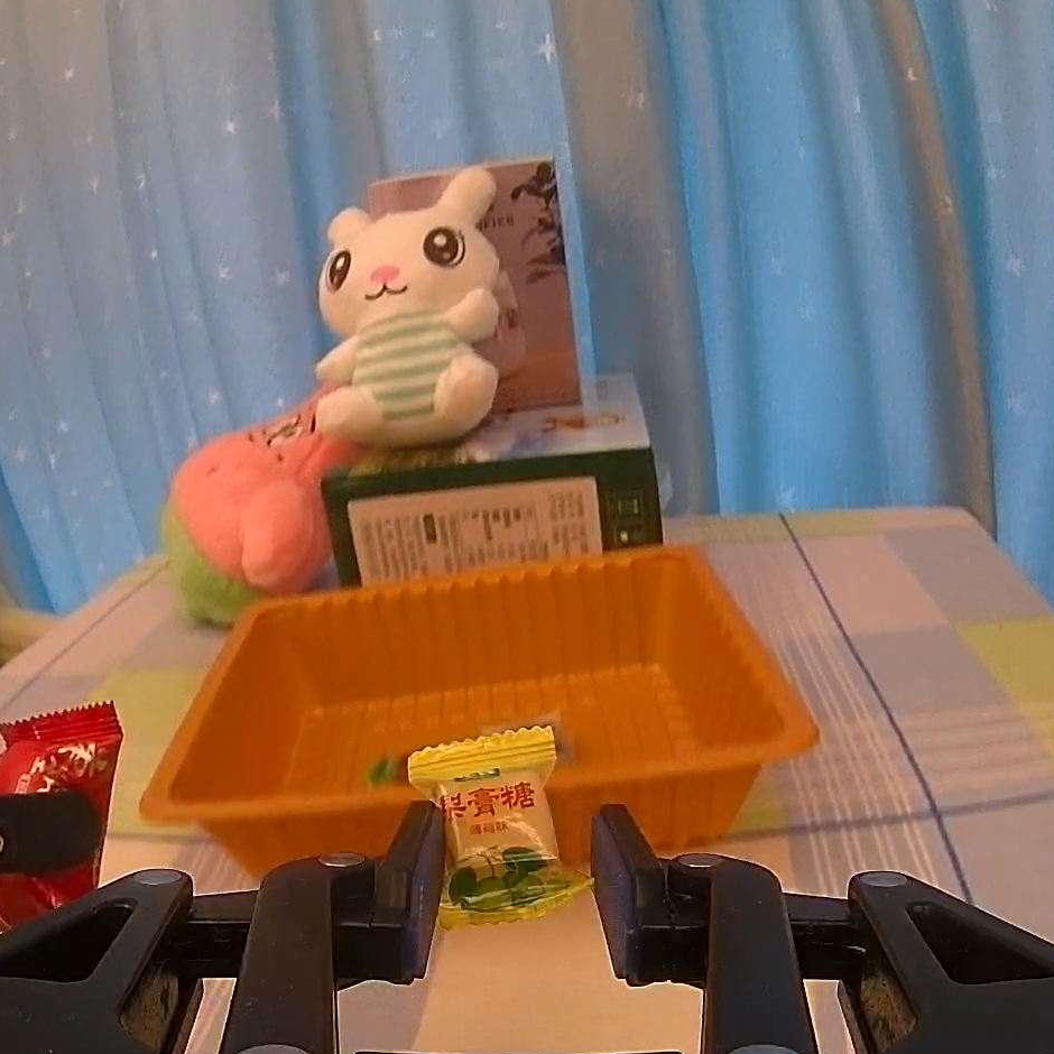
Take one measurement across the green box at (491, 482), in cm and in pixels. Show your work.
Actual size ≈ 20.3 cm
Edge pixels: (326, 510), (654, 456)
Size in the image = √((654 − 326)² + (510 − 456)²) = 332 px
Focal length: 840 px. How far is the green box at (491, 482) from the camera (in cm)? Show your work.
Distance = focal length × actual size ÷ size in the image = 840 × 20.3 ÷ 332 = 51.4 cm
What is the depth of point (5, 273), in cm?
107.5
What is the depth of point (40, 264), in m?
1.042
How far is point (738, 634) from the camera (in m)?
0.394
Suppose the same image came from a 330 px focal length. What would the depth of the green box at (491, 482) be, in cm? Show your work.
Distance = focal length × actual size ÷ size in the image = 330 × 20.3 ÷ 332 = 20.2 cm
